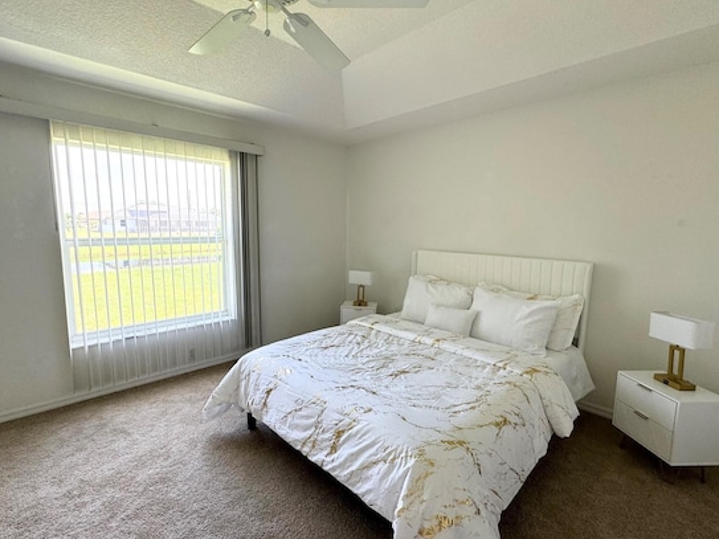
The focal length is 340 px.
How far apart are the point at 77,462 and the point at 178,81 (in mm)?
2597

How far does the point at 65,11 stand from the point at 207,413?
99.7 inches

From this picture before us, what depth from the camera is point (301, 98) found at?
302 centimetres

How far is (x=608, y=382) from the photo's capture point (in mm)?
2660

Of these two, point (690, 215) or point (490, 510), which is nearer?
point (490, 510)

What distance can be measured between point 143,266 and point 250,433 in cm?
169

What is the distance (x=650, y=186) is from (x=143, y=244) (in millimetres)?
3905

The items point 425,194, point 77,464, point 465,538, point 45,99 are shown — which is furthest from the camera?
point 425,194

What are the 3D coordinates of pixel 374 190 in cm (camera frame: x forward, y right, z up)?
(413, 17, 98)

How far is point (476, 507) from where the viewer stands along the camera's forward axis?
127 cm

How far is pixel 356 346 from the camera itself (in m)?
2.46

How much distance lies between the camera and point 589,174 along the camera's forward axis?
264 centimetres

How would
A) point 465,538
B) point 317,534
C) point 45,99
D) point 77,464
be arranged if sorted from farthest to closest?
point 45,99 → point 77,464 → point 317,534 → point 465,538

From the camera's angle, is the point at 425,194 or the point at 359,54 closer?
the point at 359,54

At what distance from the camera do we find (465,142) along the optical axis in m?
3.29

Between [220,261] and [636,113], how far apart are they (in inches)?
143

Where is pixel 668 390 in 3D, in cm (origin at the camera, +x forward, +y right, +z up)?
(202, 179, -70)

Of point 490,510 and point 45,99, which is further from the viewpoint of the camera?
point 45,99

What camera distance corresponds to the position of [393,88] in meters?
2.91

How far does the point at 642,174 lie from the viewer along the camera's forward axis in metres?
2.42

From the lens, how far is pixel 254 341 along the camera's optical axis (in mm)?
3592

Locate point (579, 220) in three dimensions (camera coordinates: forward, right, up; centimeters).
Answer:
(271, 173, 39)

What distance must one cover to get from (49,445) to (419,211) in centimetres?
358
